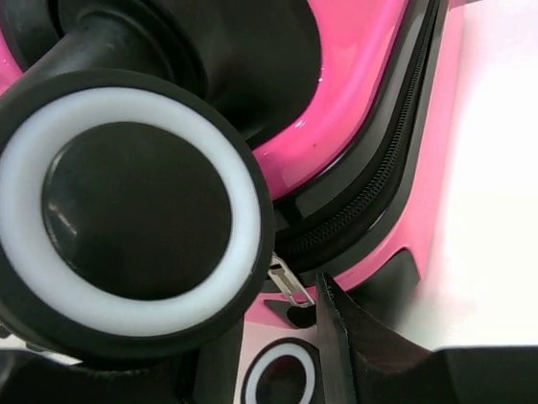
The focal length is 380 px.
If a ripple spread out evenly in all directions from the camera, which object would it pass first, the wheel at [130, 227] or the black zipper at [305, 249]? -> The wheel.
If a cloth were dragged sideways across the view toward the left, which would be the final one it met, the black zipper at [305, 249] or the wheel at [130, 227]? -> The wheel.
Going to the black zipper at [305, 249] after the wheel at [130, 227], would the gripper head left or right? -> Right.
